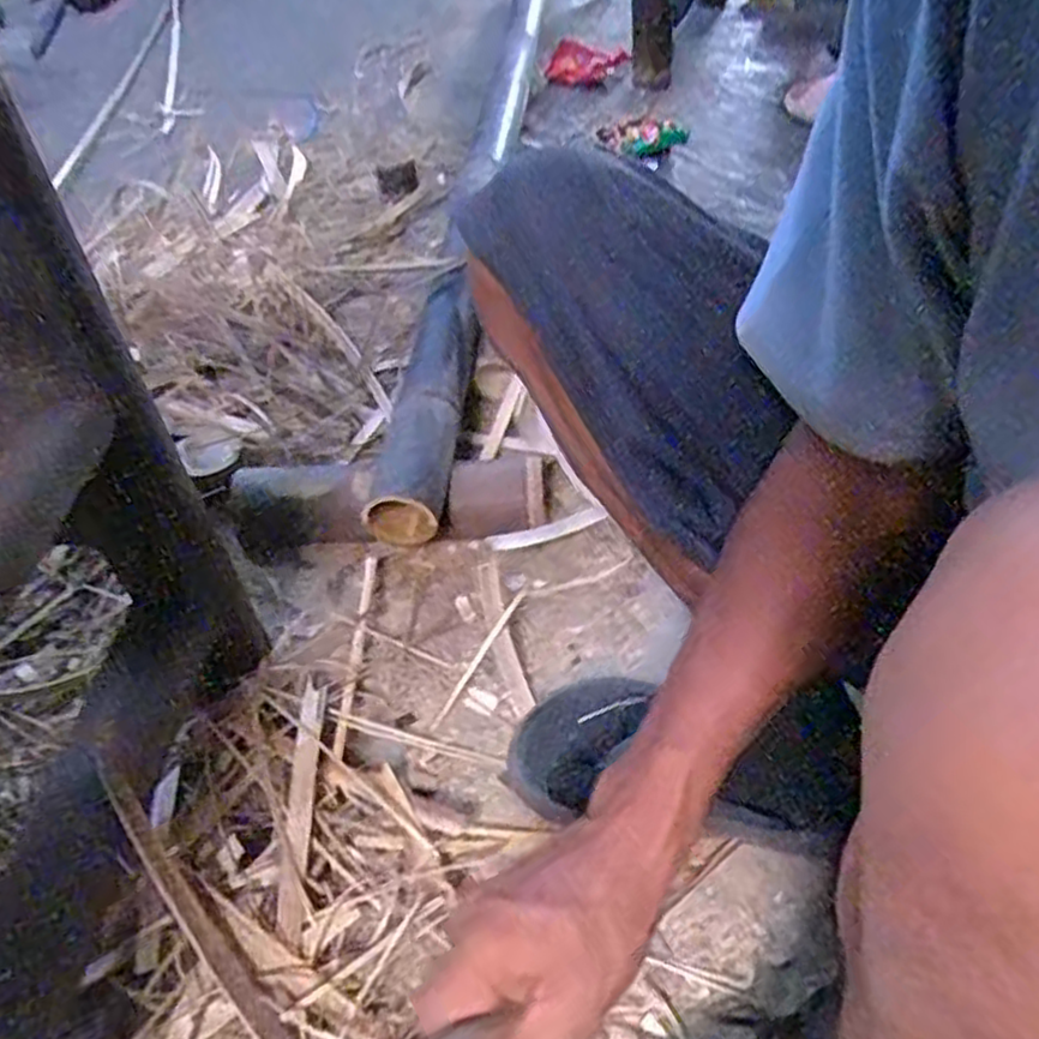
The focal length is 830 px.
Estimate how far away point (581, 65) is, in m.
1.552
